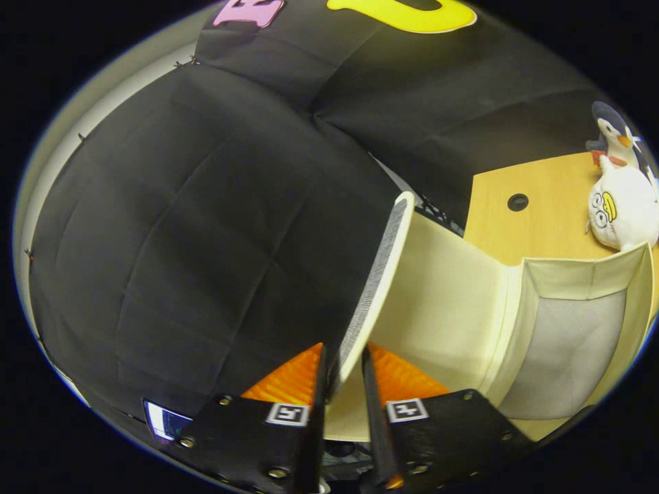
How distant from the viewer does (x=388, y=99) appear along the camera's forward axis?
0.538 meters

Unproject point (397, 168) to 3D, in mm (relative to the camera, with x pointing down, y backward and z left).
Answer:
(-385, -871, -281)

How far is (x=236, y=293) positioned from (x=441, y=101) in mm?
916

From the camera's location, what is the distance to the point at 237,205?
714 millimetres

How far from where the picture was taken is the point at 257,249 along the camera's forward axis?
28.87 inches

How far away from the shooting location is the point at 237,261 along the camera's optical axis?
0.695 metres

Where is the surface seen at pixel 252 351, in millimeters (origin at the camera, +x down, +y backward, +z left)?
(409, -668, 270)

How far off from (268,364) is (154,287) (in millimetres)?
498

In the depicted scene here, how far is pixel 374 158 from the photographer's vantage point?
877 mm

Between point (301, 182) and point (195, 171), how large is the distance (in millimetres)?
401

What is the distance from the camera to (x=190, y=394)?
52.2 centimetres

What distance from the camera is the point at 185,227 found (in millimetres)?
634

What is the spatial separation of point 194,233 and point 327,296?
20.96 inches

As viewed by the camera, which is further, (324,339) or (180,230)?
(324,339)

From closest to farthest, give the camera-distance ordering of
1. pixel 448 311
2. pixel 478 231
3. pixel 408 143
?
pixel 448 311, pixel 478 231, pixel 408 143

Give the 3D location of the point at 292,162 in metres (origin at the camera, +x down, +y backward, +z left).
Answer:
(-0.353, -0.766, 0.137)

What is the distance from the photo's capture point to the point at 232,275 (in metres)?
0.682

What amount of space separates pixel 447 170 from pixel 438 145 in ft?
0.432

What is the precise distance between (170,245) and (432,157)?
95.5cm

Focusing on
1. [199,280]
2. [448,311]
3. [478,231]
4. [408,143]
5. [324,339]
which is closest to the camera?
[448,311]

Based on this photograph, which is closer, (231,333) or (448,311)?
(448,311)

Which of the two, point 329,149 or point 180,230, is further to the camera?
point 329,149

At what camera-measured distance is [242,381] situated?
2.059ft
